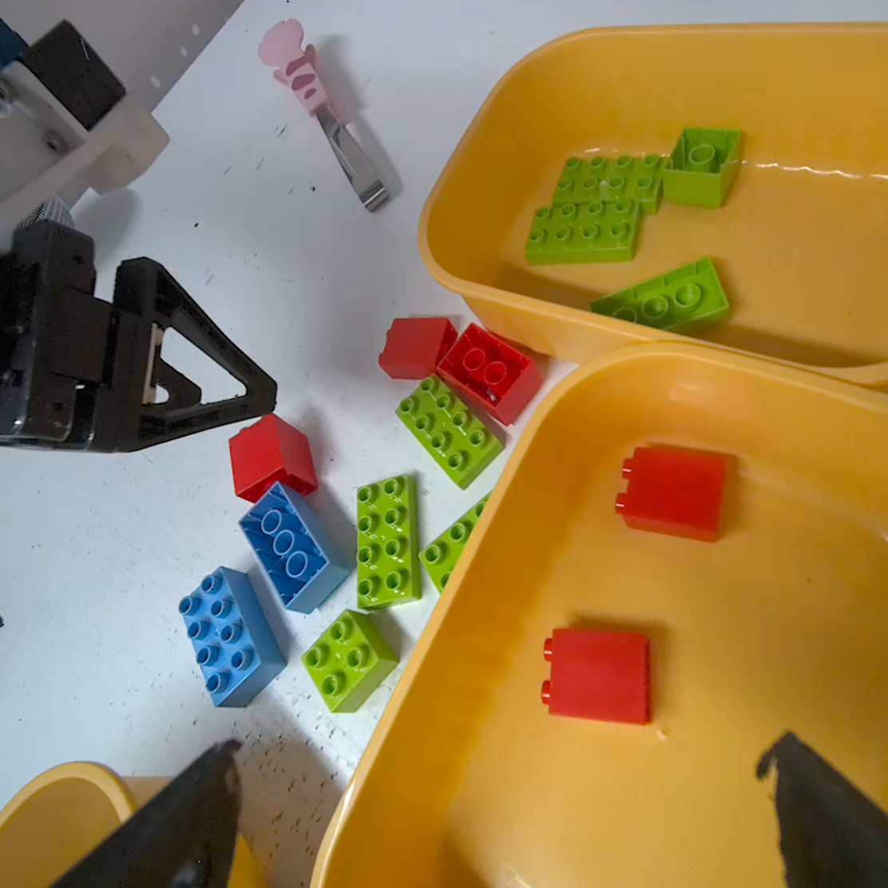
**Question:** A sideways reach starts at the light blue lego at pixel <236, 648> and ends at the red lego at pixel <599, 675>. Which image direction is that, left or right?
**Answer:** right

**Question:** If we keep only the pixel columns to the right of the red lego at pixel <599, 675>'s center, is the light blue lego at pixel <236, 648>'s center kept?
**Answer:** no

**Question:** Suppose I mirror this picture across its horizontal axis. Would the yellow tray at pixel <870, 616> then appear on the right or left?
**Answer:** right

